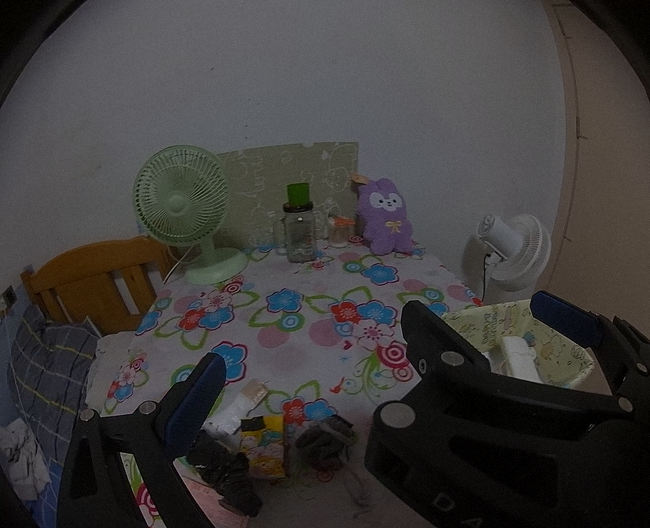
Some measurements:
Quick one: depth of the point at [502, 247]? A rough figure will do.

About 663 millimeters.

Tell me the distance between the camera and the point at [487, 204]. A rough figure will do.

About 768 millimeters.

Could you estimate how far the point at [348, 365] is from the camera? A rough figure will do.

About 339 millimeters.

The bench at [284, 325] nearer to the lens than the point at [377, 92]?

Yes.

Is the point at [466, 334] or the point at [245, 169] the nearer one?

The point at [466, 334].

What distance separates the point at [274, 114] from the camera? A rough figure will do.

About 528 millimeters.

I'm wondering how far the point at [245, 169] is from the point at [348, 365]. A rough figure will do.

About 549 millimeters.

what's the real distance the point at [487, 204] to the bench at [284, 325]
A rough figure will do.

About 844 millimeters.

